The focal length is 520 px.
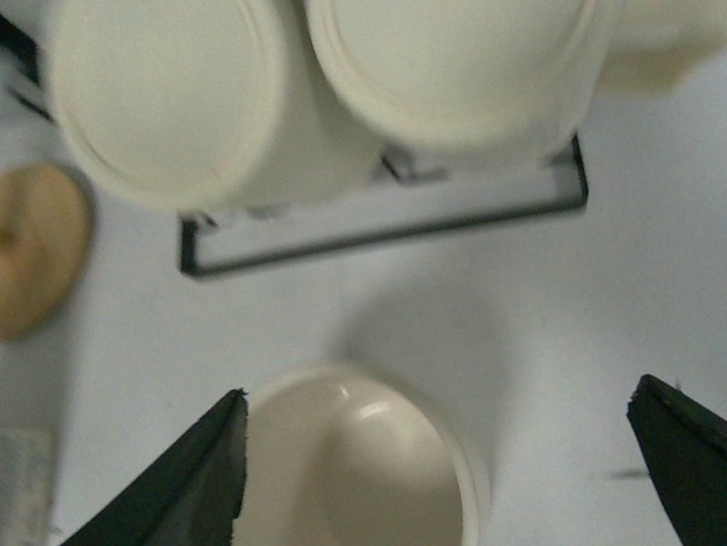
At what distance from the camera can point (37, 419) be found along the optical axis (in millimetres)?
319

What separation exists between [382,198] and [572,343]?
0.122 metres

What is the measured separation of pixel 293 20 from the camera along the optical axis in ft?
0.437

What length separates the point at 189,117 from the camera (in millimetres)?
138

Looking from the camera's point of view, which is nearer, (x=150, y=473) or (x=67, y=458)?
(x=150, y=473)

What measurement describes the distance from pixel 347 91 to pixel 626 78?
0.356 ft

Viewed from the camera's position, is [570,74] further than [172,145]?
No

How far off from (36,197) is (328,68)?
1.031 feet

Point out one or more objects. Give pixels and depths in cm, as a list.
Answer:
- cup [362,481]: 24.6 cm

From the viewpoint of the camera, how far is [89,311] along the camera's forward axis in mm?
331

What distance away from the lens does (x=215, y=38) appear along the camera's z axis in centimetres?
13.2

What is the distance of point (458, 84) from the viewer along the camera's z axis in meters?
0.121

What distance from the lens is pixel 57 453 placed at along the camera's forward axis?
30.7 cm

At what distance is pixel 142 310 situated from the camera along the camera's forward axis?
31.8 cm

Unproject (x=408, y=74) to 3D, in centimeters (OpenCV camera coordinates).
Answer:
(1.1, -4.7, 12.4)

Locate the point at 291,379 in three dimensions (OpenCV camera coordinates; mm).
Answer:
(-25, 37, 180)

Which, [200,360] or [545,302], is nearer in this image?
[545,302]

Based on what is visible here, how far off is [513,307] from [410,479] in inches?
3.71
